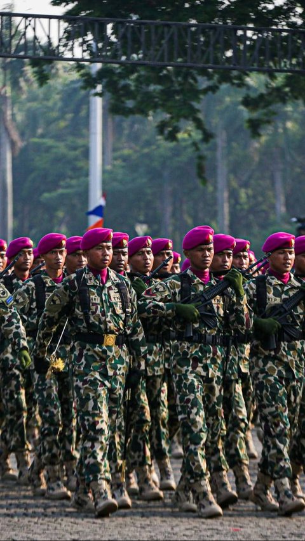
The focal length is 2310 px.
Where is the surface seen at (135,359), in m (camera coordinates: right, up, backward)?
(-0.13, -0.67, -17.16)

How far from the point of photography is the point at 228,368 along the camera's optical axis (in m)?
17.6

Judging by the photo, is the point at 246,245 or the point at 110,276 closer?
the point at 110,276

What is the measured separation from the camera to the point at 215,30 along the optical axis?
88.7 ft

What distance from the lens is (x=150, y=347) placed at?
19.4 m

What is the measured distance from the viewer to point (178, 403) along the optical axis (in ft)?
56.0

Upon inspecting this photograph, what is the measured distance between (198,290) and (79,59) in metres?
7.35

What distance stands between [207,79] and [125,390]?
17.1 m

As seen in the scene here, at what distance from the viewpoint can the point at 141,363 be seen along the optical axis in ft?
56.3

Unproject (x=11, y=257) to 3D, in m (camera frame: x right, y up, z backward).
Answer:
(-1.34, 0.12, -21.85)

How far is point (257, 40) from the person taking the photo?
26.4 m

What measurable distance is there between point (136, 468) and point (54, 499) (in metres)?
0.70

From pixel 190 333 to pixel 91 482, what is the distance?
1.53 metres

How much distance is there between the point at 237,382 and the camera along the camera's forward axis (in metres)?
18.0

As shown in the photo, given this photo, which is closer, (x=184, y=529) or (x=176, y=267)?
(x=184, y=529)

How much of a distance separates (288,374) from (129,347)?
1.19 metres

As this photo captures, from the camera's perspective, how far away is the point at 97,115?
58196mm

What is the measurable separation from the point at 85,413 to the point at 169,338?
333cm

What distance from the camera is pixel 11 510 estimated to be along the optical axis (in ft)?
57.1

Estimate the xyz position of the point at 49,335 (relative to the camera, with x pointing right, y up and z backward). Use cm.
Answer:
(-78, -50, -1750)

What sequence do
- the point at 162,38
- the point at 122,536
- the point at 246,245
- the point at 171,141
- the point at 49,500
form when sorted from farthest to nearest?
1. the point at 171,141
2. the point at 162,38
3. the point at 246,245
4. the point at 49,500
5. the point at 122,536

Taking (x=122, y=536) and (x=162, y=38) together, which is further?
(x=162, y=38)

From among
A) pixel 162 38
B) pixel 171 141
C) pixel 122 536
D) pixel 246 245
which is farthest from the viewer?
pixel 171 141
